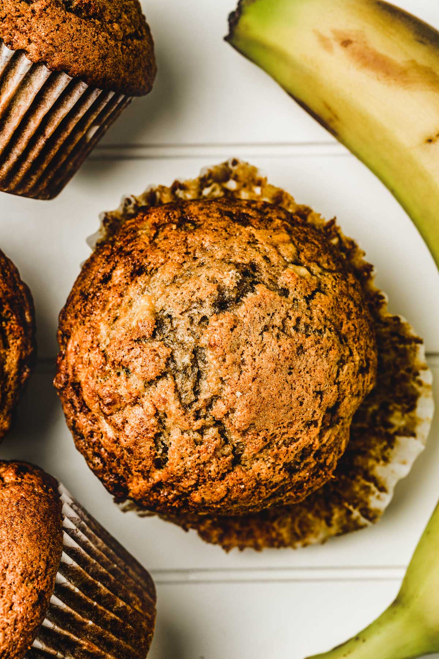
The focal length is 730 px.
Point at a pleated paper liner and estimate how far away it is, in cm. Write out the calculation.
Pixel: (373, 420)
Endpoints: (236, 159), (368, 523)
Size in pixels = √((368 − 236)² + (523 − 159)²) = 387 px
Actual size ≈ 9.9 cm
Depth = focal length × actual size / size in pixels = 730 × 9.9 / 387 = 18.7 cm
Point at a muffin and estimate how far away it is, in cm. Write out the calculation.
Pixel: (237, 364)
Endpoints: (116, 213), (360, 519)
Size in pixels = √((360 − 116)² + (519 − 213)²) = 391 px
Actual size ≈ 8.5 cm
Depth = focal length × actual size / size in pixels = 730 × 8.5 / 391 = 15.9 cm
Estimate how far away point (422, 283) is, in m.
0.194
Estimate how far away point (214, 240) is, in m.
0.158
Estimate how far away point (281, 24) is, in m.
0.171
